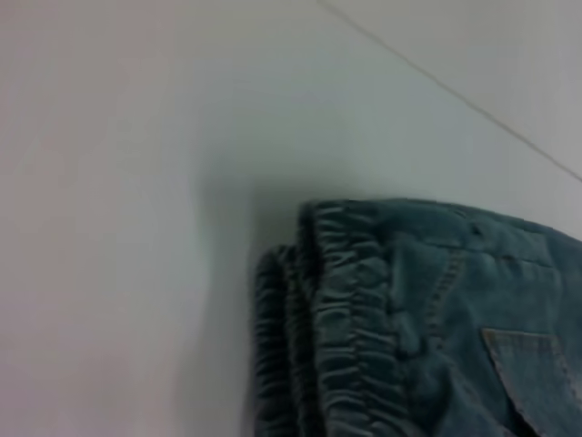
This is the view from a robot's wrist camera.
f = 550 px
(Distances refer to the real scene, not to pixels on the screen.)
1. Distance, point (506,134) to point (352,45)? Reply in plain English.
Point (352,45) lies at a distance from point (506,134) of about 179 mm.
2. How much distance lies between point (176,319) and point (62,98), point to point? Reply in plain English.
Measured point to point, point (176,319) and point (62,98) are 106 mm apart.
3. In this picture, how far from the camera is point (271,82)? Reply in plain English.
The range from the camera to point (271,82) is 320 mm.
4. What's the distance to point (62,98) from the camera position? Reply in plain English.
From the lens, point (62,98) is about 238 mm away.
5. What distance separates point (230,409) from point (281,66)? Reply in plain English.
Taking depth into account, point (230,409) and point (281,66) are 198 mm apart.
